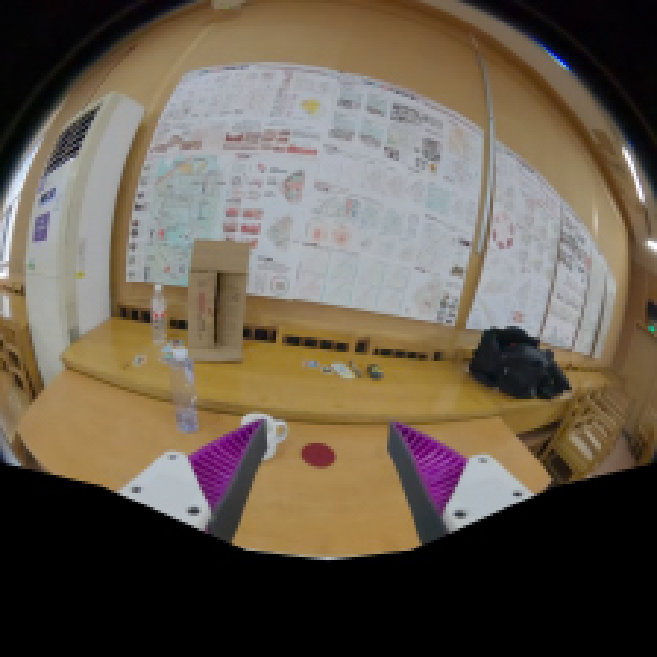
Depth to the wooden table near x=324, y=500, please. Measure in cm. Leave out the unit.
Answer: 47.2
Checking: how far is the small red disc near x=318, y=456 from my camera right now? Measure in cm. Leave out the unit.
Answer: 60.5
Let me know whether the black bag near x=520, y=362 is farther from the camera than 54 centimeters. Answer yes or no.
Answer: Yes.
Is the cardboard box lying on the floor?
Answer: No, it's on the wooden surface.
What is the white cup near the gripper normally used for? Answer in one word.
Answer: Drinking
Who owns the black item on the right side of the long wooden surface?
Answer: Can't tell from the photo.
How far is the brown box-like block near x=218, y=297 from where the picture was taken? Measure in cm. Leave out the unit.
Answer: 88.8
